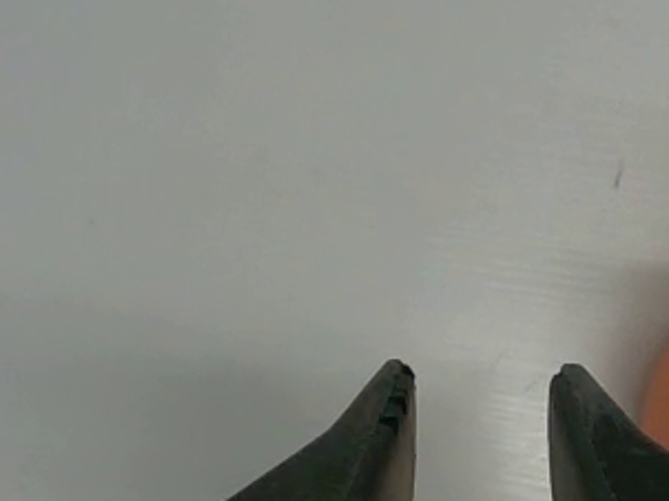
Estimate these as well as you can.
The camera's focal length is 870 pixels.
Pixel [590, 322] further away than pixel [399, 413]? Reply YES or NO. YES
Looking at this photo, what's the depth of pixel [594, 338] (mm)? 355
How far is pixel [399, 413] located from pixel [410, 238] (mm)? 257
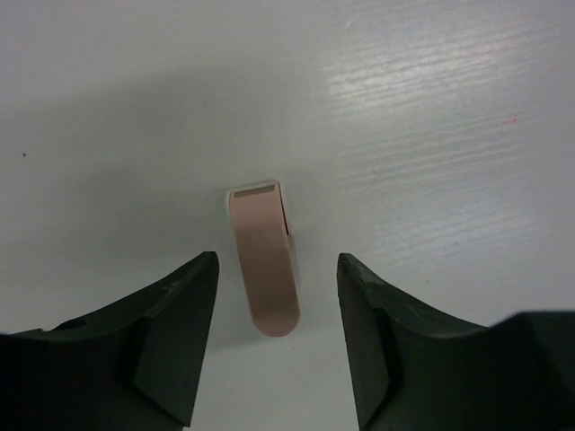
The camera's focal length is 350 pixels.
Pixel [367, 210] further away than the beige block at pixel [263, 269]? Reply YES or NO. YES
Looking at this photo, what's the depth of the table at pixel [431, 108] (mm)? 165
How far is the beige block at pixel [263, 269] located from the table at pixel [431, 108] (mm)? 109
